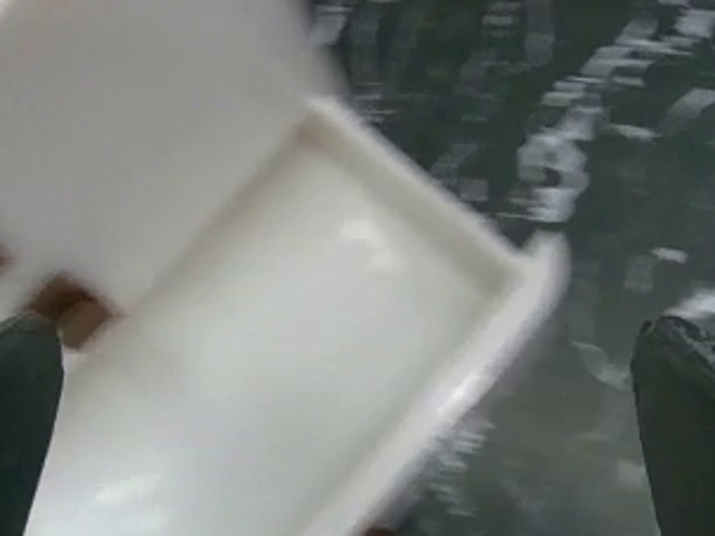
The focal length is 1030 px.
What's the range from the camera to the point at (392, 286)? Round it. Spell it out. Eighteen inches
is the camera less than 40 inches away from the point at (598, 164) Yes
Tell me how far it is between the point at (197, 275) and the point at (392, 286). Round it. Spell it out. Four inches
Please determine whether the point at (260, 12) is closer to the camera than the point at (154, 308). Yes
